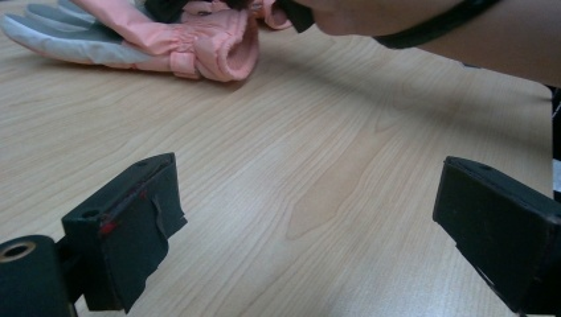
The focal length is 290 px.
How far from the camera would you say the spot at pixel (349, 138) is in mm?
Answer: approximately 225 millimeters
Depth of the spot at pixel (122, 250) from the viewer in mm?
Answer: approximately 66 millimeters
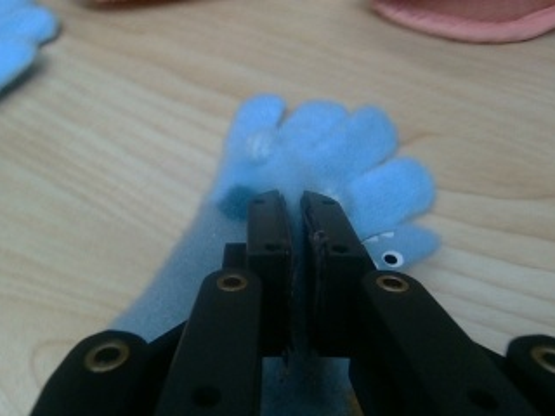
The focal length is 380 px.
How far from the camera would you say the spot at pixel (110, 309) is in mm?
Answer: approximately 107 millimeters
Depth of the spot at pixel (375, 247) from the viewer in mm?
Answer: approximately 101 millimeters
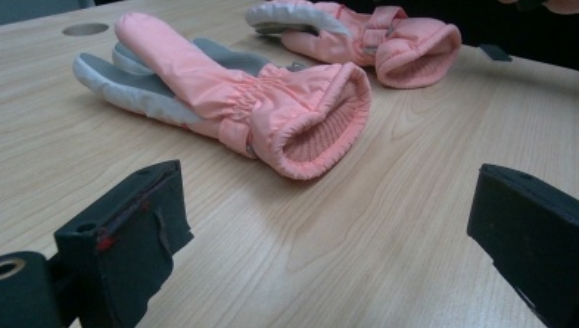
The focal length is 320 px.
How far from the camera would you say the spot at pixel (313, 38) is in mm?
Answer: approximately 321 millimeters
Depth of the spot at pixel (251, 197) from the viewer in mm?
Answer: approximately 180 millimeters
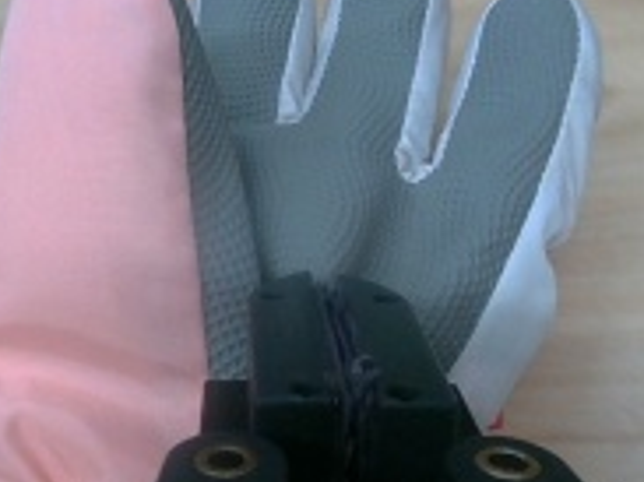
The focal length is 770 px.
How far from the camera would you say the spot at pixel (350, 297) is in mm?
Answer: approximately 97 millimeters
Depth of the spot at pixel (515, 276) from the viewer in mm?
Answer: approximately 118 millimeters
